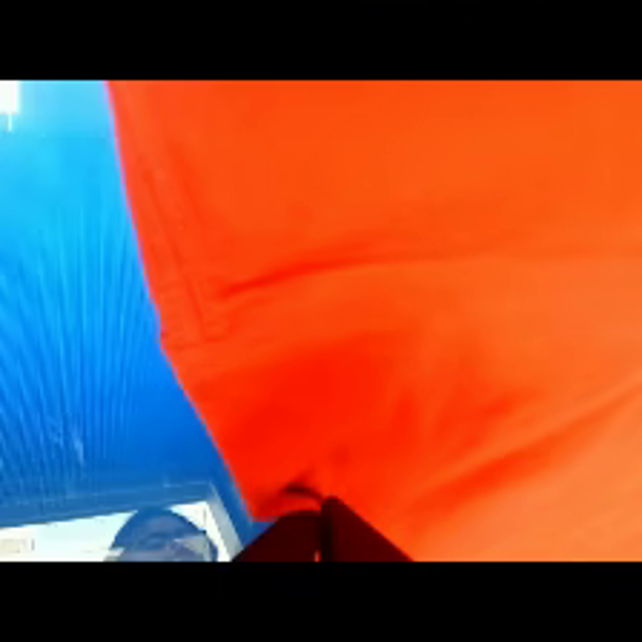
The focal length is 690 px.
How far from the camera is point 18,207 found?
120mm

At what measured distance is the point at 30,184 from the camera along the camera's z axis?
0.386 feet
